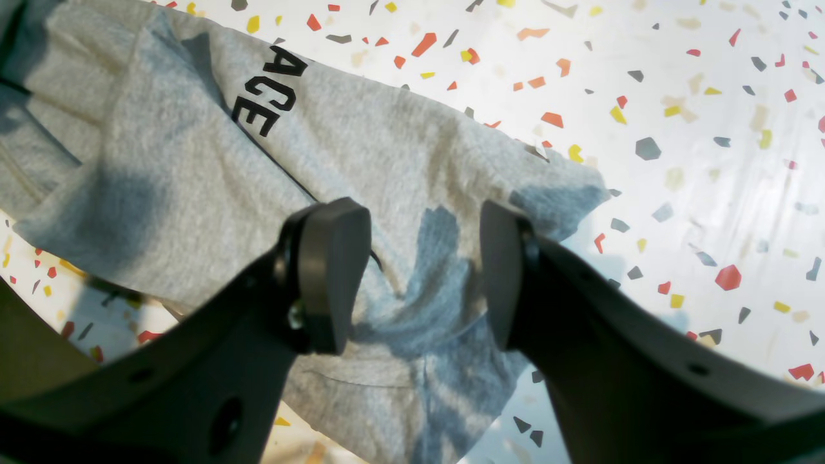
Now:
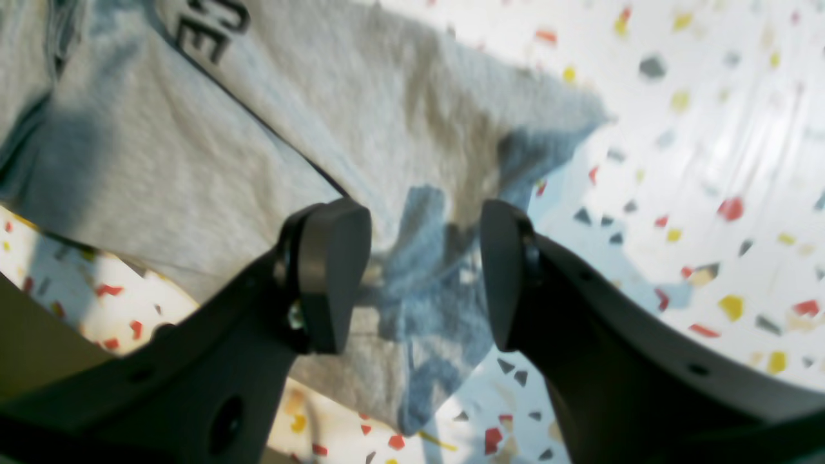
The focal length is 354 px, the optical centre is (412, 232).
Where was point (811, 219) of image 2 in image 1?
[804, 288]
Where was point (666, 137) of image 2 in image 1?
[663, 210]
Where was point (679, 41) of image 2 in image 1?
[671, 125]
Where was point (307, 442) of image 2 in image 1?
out of view
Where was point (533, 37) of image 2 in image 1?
[540, 121]
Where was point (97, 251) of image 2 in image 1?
[143, 299]
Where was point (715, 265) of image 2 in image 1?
[718, 331]
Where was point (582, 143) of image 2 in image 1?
[587, 215]
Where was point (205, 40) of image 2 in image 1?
[256, 115]
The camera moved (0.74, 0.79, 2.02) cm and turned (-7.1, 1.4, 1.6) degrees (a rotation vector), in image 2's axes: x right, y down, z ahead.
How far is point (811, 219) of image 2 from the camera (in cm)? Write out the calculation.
Same point in image 1: (804, 288)
Lens distortion: too large to triangulate
Depth ≈ 17.7 cm
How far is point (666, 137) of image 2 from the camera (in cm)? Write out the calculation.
Same point in image 1: (663, 210)
Lens distortion: small
Corrected for the turn = (663, 210) rotated by (7.1, -1.4, -1.6) degrees = (653, 159)
Parallax in y = 159 - 137 = 22 px
Pixels from centre = 159 - 232 = -73 px
Depth = (focal length · move down - pixels from centre · move ahead) / parallax = (354 · 0.79 - (-73) · 2.02) / 22 = (279.66 - (-147.46)) / 22 = 427.12 / 22 = 19.4 cm
